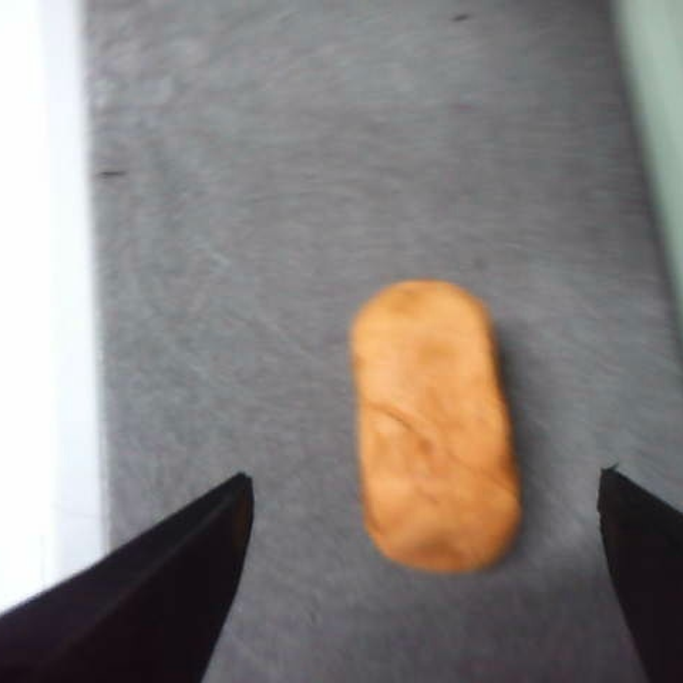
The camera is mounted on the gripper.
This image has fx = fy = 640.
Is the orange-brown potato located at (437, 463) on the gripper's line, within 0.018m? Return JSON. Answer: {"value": false}
